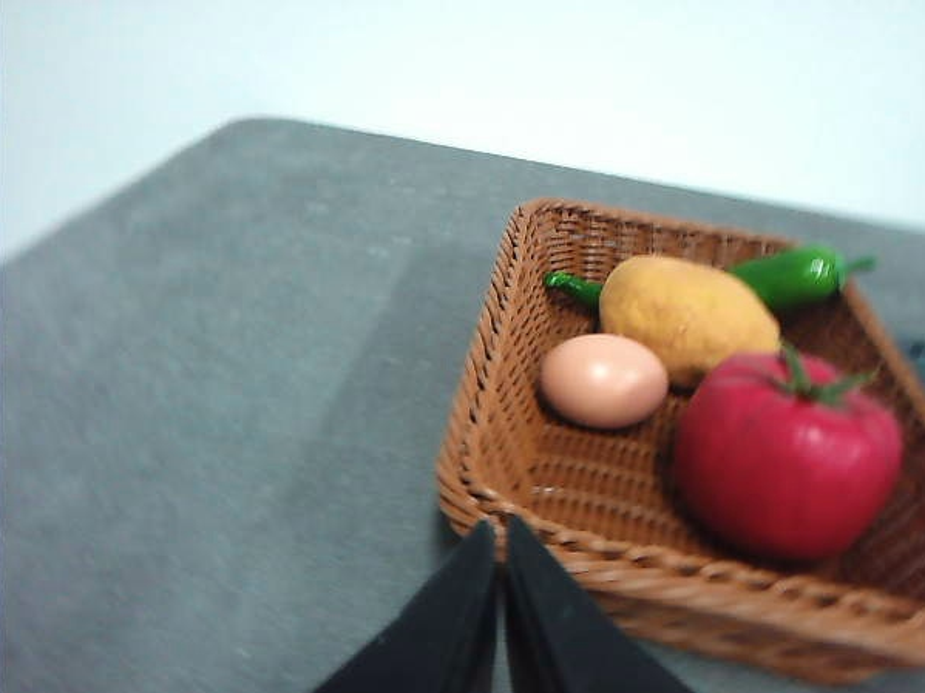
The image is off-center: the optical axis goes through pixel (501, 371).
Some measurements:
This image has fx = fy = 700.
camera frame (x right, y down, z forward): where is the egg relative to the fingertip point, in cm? (4.4, -2.6, 18.5)
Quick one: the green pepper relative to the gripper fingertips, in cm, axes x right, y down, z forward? (15.7, -8.1, 26.0)
